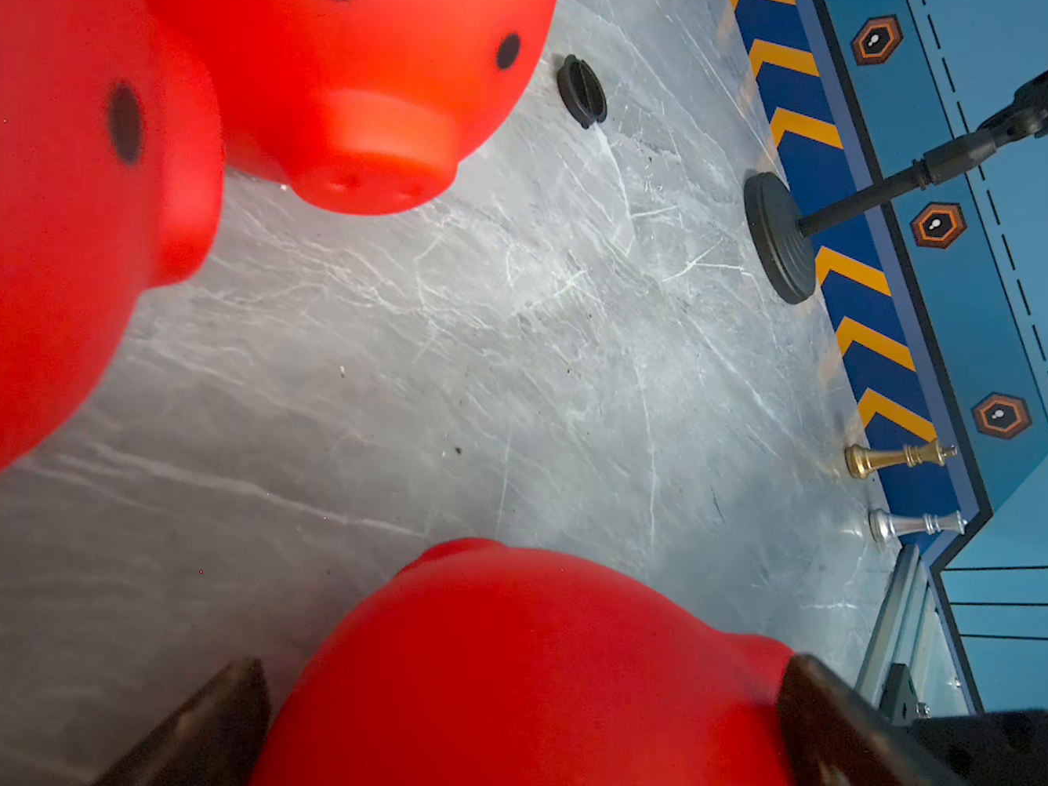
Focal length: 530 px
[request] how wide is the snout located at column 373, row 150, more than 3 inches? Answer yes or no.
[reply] No.
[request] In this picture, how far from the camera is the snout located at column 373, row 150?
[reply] 4.0 inches.
